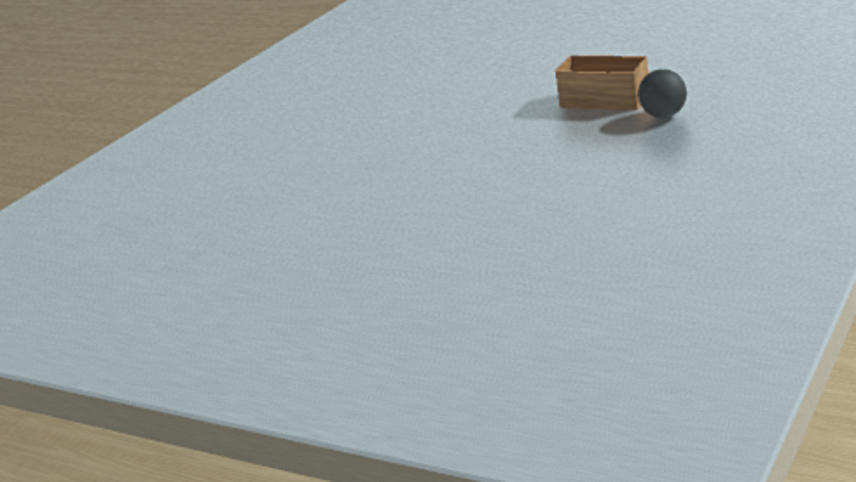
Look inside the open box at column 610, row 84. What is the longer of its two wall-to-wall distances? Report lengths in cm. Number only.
7.3
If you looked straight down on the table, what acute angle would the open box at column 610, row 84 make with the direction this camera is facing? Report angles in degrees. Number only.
58
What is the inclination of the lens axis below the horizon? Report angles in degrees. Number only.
27
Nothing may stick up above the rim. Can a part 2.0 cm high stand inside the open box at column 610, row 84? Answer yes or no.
Yes.
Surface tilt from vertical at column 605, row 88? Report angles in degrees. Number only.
0
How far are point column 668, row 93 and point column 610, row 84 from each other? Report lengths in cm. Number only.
6.7
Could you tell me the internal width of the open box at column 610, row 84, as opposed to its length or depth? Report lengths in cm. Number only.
3.9
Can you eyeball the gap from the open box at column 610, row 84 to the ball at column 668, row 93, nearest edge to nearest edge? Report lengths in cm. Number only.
0.9
